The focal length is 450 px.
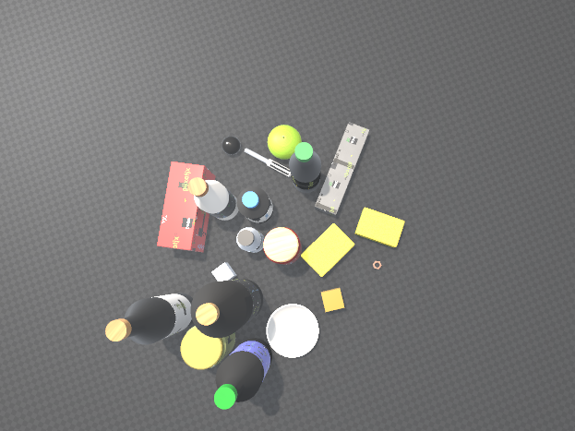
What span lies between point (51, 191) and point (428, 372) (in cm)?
88.6

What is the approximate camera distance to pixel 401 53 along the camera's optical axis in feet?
3.239

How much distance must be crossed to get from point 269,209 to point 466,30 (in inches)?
23.71

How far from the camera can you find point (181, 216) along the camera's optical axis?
0.870 m

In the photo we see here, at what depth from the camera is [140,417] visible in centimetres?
92.6

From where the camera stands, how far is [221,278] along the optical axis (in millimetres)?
917

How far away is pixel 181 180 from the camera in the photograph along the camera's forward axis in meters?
0.879

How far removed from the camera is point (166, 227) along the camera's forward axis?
0.869m

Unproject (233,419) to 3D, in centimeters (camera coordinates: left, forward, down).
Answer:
(10.8, 91.4, 41.5)

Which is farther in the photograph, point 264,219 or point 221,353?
point 264,219

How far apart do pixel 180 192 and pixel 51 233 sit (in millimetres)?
326

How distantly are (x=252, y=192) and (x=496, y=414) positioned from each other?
66.6 centimetres

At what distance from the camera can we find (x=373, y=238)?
90.8 cm

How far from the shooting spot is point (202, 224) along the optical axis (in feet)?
3.031

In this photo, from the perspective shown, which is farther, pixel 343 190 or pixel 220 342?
pixel 343 190

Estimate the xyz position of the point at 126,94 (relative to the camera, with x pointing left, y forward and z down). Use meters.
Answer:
(0.353, 1.013, -0.267)
